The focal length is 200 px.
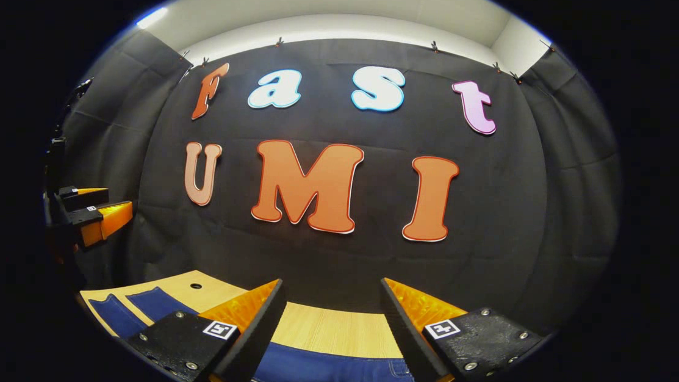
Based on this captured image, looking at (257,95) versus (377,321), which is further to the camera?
(257,95)

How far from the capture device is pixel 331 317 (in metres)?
0.607

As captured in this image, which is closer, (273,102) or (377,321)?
(377,321)

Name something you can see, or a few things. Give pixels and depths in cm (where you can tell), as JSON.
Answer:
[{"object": "jeans", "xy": [328, 374]}, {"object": "desk", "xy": [334, 331], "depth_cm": 50.4}]

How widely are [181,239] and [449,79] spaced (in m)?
1.572

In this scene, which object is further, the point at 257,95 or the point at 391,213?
the point at 257,95

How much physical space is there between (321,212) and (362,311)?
484mm

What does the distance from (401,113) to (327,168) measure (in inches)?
13.90

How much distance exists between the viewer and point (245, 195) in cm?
69.0

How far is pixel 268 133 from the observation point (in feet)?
2.277

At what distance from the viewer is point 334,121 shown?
0.663 meters

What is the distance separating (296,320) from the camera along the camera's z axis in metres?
0.556

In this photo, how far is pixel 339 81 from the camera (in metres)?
0.679

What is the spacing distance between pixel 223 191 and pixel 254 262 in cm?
35.4

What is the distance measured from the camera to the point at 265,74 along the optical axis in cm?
72.5

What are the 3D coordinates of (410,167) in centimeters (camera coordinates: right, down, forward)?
(23.7, -8.9, 61.5)

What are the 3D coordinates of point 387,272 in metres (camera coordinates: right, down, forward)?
(0.169, 0.318, 0.613)

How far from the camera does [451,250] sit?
583 millimetres
